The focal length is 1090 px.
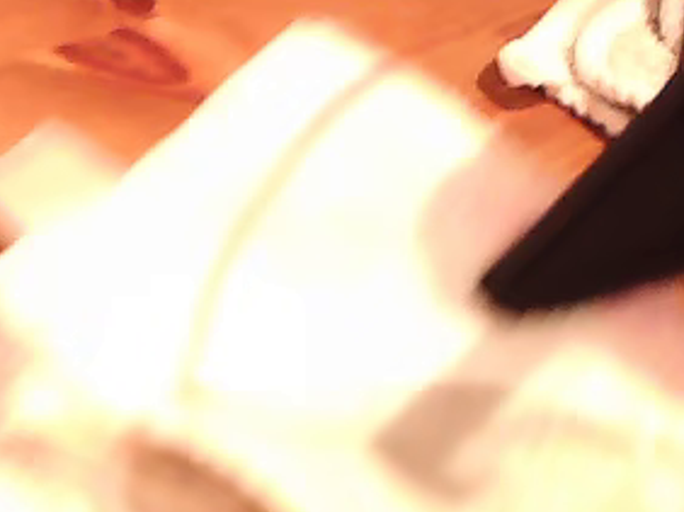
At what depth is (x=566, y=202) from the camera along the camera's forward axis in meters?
0.216

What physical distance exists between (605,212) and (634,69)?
21.1cm

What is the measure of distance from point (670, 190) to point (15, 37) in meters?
0.178

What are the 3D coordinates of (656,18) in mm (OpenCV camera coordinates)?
(114, -86, 433)

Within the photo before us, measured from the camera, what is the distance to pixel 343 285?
0.225 m

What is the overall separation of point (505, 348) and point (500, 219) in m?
0.029

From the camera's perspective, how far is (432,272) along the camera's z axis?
22.8cm

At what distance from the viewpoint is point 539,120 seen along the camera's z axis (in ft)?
1.292

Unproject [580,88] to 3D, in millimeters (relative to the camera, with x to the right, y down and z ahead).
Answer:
(82, -57, 402)

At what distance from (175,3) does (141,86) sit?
4.2 centimetres

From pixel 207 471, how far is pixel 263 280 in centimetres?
4.4

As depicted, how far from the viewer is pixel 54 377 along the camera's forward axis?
0.681 ft

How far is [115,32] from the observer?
0.318 metres

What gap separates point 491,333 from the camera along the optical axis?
222 mm

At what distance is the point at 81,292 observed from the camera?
216 mm

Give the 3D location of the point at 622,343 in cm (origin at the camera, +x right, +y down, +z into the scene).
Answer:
(5.5, 1.8, 22.5)

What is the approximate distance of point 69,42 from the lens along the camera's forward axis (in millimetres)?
306

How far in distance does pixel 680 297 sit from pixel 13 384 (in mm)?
233
